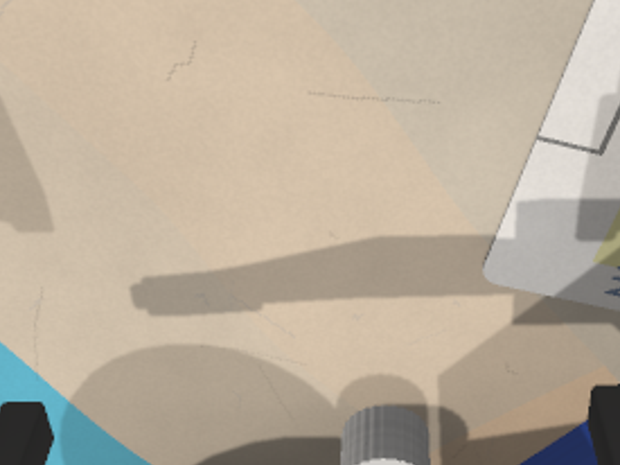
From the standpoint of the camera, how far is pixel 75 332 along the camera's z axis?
0.172 metres

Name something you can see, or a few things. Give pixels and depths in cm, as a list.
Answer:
- cap [384, 461]: 16.8 cm

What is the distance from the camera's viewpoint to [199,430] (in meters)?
0.185

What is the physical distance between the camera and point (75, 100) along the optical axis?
0.470 feet

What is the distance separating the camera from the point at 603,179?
14.3 centimetres

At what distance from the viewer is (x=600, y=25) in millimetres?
128
